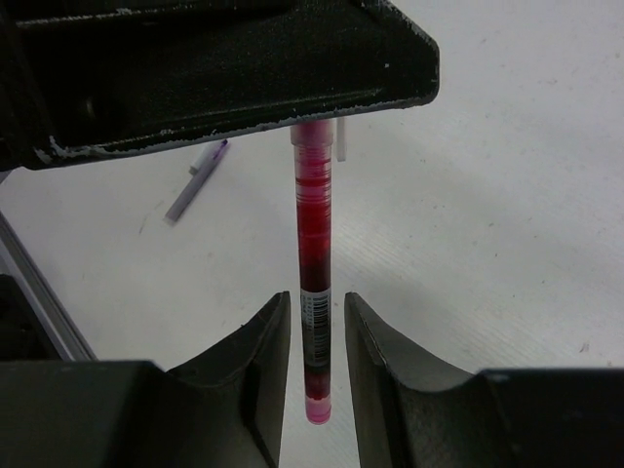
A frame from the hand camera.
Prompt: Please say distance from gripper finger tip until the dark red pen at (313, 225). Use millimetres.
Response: 48 millimetres.

